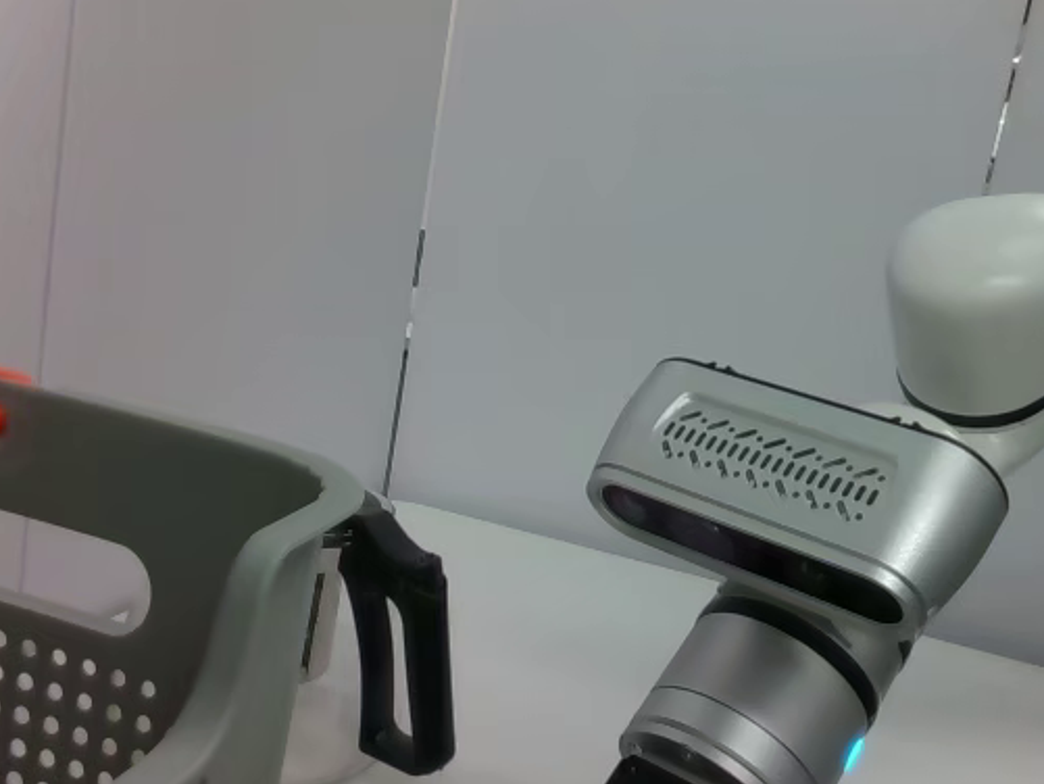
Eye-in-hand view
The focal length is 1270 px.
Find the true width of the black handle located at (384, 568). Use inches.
1.6
